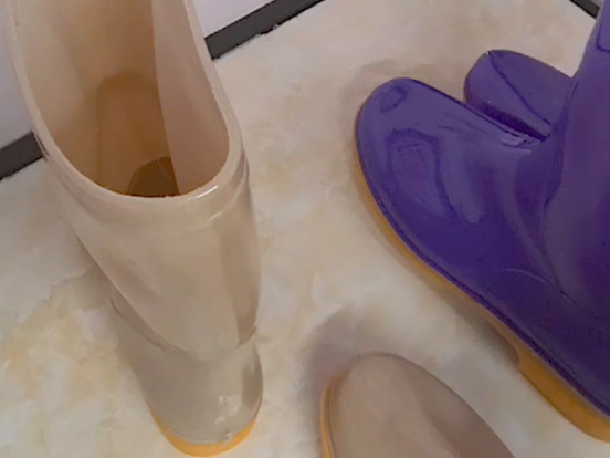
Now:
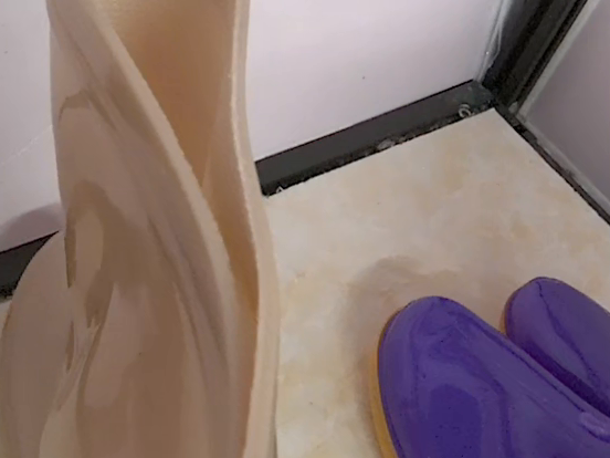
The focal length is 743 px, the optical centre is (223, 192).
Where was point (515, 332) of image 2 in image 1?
[471, 96]
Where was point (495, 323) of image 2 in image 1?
[453, 91]
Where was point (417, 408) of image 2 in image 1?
[386, 162]
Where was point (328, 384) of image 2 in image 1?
[323, 164]
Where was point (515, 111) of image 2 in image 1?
out of view
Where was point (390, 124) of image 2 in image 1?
out of view
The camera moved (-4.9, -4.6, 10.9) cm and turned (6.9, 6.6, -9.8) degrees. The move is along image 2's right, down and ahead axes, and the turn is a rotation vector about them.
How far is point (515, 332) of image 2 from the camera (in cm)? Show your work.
Match in image 1: (471, 96)
Lens distortion: small, but non-square pixels can throw off triangulation
Estimated depth: about 41.2 cm
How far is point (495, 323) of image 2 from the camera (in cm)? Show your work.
Match in image 1: (453, 91)
Lens distortion: small, but non-square pixels can throw off triangulation
Estimated depth: about 44.4 cm
